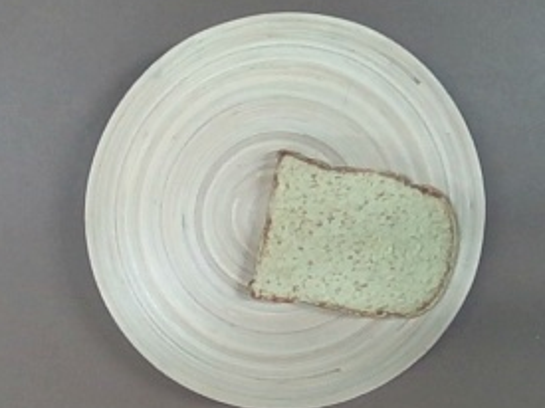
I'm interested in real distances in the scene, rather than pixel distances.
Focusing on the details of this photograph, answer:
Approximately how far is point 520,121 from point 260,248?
230 millimetres

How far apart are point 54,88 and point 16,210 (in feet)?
0.341

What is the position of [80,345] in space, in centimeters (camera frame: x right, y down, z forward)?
(-16.0, 11.8, 61.8)

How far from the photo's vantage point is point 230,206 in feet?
2.026

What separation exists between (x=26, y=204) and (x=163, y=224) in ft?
0.376

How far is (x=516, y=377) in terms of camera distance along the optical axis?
25.94 inches

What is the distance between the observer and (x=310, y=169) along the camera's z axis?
0.603m

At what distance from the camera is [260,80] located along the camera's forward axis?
1.973ft

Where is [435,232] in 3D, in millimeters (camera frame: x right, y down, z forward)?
(118, 23, 596)

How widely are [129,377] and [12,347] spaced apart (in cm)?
10.1

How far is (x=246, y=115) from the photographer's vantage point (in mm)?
608

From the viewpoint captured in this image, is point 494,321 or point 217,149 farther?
point 494,321

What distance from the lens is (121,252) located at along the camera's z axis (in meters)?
0.590

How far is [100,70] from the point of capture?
0.612m

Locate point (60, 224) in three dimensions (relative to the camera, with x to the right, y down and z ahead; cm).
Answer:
(-17.4, 1.7, 61.3)

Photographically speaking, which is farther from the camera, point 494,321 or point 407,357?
point 494,321

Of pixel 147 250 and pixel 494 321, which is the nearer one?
pixel 147 250

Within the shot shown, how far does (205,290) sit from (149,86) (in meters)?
0.165

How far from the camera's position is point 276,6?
2.057ft

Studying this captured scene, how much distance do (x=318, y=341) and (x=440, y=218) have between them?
13.3 centimetres

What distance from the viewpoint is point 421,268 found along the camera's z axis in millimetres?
596
